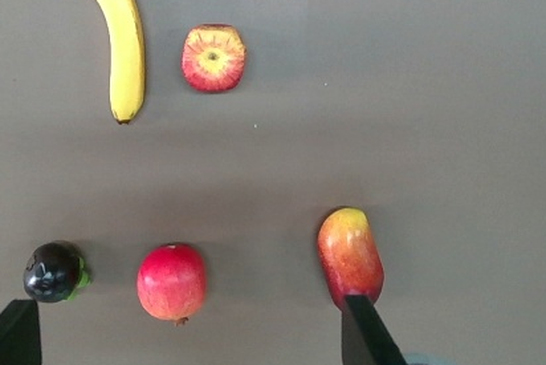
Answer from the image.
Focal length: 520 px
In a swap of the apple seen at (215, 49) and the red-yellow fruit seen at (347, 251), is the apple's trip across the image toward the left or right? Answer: right
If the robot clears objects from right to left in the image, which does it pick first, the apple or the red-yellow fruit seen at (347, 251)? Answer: the red-yellow fruit
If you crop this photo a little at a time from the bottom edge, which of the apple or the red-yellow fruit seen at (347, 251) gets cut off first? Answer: the red-yellow fruit
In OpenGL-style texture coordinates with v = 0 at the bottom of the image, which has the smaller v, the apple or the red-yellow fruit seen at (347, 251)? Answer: the red-yellow fruit
